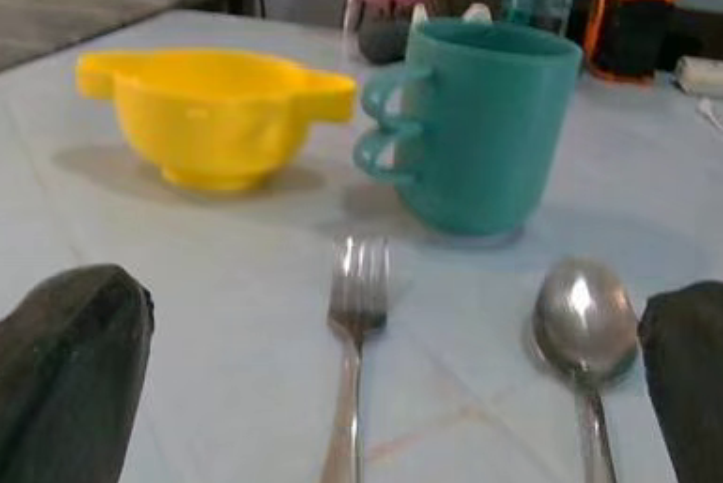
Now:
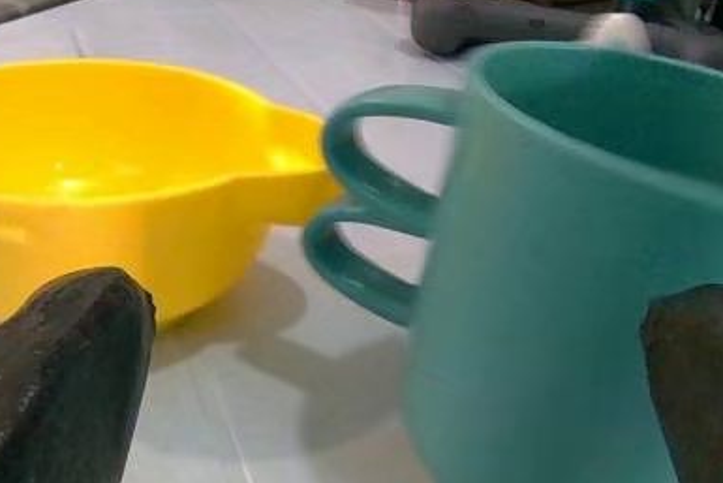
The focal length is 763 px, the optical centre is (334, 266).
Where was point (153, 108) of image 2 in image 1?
[228, 75]
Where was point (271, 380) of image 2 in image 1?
[315, 200]
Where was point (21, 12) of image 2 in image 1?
[75, 41]
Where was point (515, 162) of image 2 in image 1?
[429, 57]
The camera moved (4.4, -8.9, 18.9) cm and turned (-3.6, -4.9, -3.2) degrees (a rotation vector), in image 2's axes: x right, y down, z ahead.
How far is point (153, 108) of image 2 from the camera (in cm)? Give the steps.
In image 1: (228, 75)
Lens distortion: small
Corrected for the turn = (228, 75) rotated by (3.6, 4.9, 3.2) degrees = (305, 21)
Parallax in x = 305 - 153 = 152 px
Pixels from centre = 305 - 334 = -29 px
Depth = (focal length × move right - pixels from centre × move ahead) / parallax = (763 × 4.4 - (-29) × 18.9) / 152 = (3357.2 - (-548.1)) / 152 = 3905.3 / 152 = 25.7 cm
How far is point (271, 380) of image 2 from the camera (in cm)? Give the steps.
In image 1: (315, 200)
Lens distortion: small
Corrected for the turn = (315, 200) rotated by (3.6, 4.9, 3.2) degrees = (386, 152)
Parallax in y = 152 - 380 = -228 px
Pixels from centre = 152 - 266 = -114 px
Depth = (focal length × move down - pixels from centre × move ahead) / parallax = (763 × (-8.9) - (-114) × 18.9) / (-228) = (-6790.7 - (-2154.6)) / (-228) = -4636.1 / (-228) = 20.3 cm
